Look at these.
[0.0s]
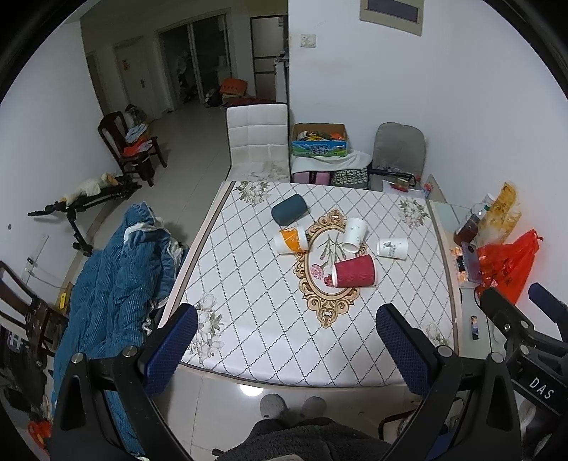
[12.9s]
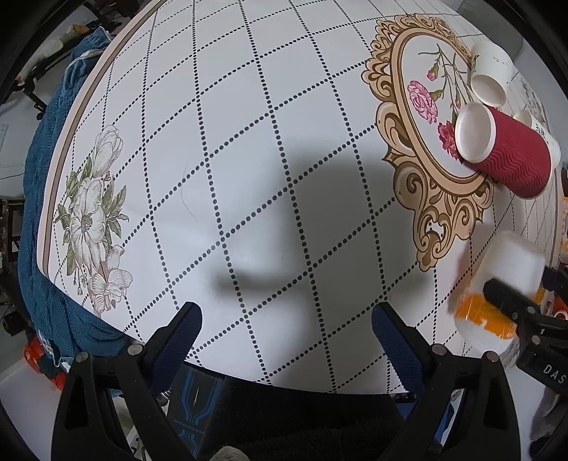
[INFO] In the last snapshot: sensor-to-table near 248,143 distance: 15.3 centimetres
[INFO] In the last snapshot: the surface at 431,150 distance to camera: 15.6 centimetres
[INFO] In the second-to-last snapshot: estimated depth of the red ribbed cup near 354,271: 53.5 centimetres
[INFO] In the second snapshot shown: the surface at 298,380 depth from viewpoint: 17.1 centimetres
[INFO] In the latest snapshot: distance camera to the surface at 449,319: 17.2 centimetres
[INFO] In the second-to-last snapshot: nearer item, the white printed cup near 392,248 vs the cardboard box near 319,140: the white printed cup
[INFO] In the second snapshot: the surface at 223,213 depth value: 15.7 centimetres
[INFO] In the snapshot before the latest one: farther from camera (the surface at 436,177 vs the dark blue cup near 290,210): the surface at 436,177
